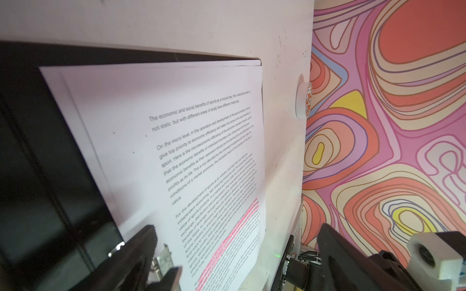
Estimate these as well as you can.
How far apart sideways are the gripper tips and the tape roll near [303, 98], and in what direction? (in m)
Right: 0.186 m
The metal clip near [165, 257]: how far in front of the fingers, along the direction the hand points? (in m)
0.018 m
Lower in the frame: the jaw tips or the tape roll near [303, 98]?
The jaw tips
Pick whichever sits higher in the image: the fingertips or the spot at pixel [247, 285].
The fingertips
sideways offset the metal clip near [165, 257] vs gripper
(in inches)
Left: 2.1 in
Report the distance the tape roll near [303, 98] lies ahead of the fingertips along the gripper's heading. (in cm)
36.1 cm
